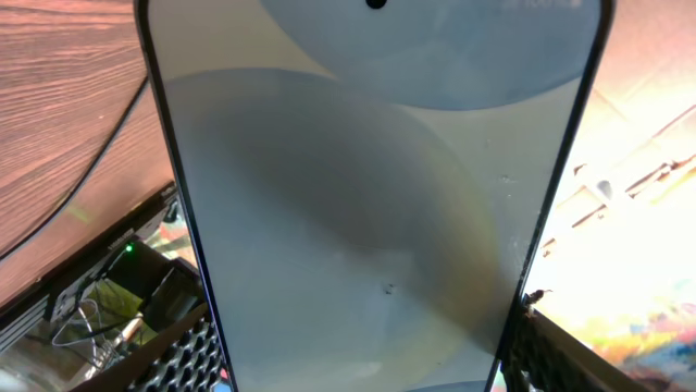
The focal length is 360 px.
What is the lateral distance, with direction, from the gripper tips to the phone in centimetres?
Right by 0.5 cm.
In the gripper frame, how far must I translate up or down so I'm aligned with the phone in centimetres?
Up by 5.7 cm.
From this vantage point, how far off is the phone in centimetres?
6.4 cm.
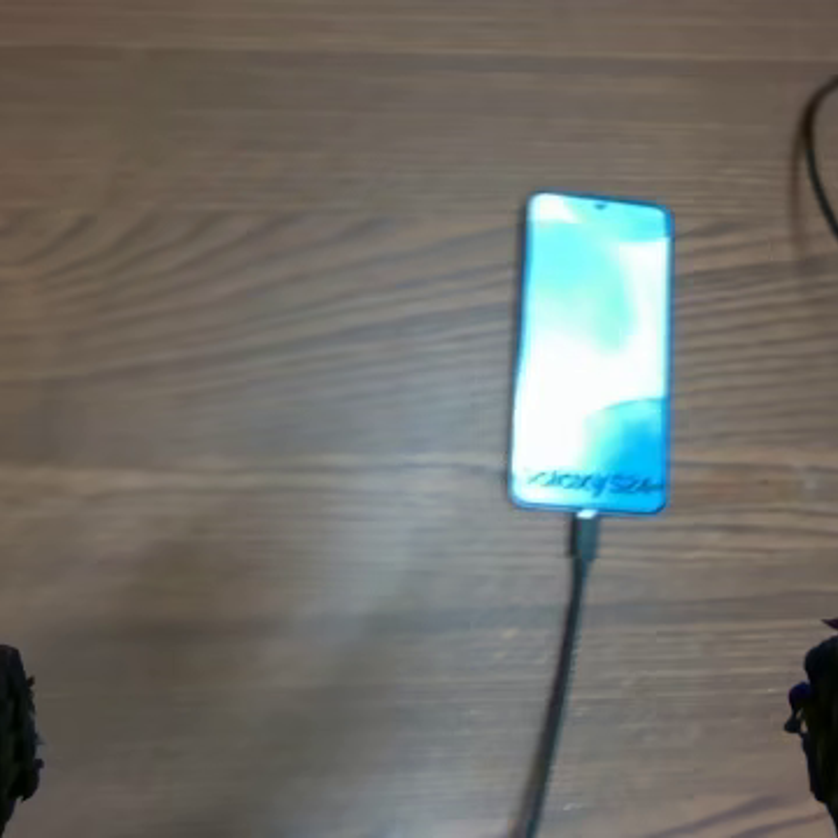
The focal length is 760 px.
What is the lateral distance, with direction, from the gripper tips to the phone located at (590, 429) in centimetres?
Right by 9.2 cm.
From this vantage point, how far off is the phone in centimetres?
36.0 cm.
